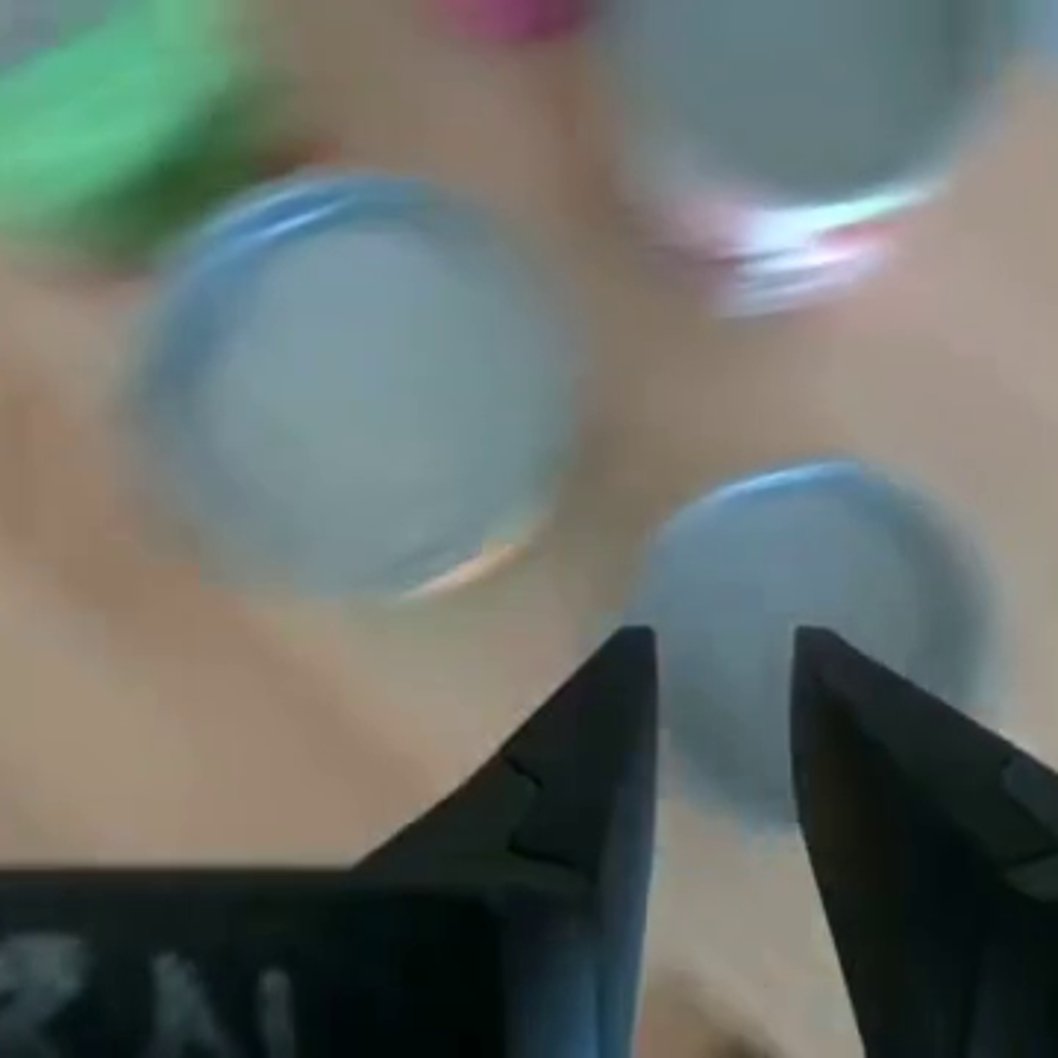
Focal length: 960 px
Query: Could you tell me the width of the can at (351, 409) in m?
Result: ~0.063 m
